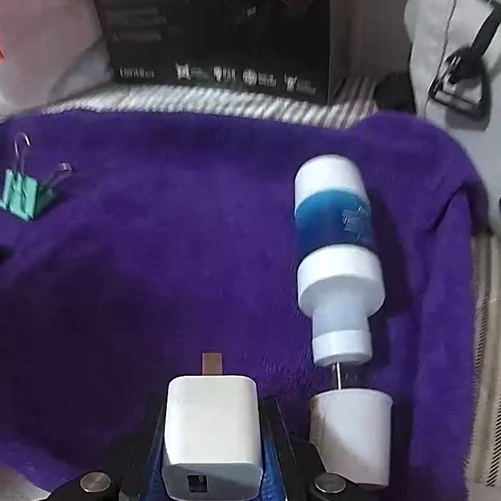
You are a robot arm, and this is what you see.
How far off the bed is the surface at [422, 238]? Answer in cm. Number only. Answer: 1.7
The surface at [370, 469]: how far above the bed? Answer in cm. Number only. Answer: 3.2
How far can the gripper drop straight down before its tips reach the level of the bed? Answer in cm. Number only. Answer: 2.7
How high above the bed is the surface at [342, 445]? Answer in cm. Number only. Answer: 3.0
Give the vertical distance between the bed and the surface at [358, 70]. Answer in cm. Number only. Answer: 0.0
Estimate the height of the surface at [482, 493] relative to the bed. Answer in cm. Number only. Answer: 0.0
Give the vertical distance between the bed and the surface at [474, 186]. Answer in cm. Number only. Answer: 4.1
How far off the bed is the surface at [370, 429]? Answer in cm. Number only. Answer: 3.3
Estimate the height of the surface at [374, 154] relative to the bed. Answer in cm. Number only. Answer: 3.3
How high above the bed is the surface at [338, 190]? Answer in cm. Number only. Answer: 4.0
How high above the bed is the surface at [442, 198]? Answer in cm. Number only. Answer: 3.5
